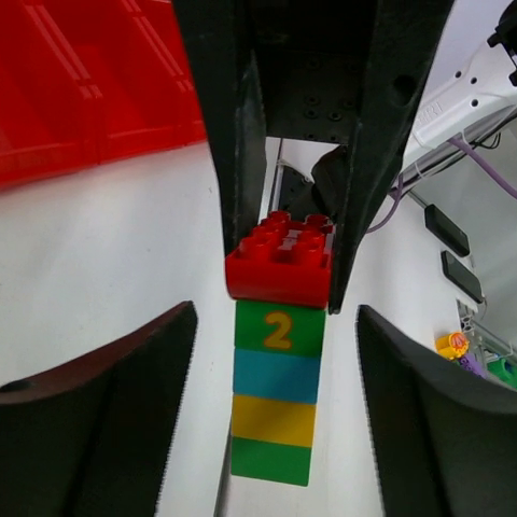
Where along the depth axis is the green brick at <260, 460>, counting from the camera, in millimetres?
167 millimetres.
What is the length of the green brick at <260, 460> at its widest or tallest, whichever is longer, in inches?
1.3 inches.
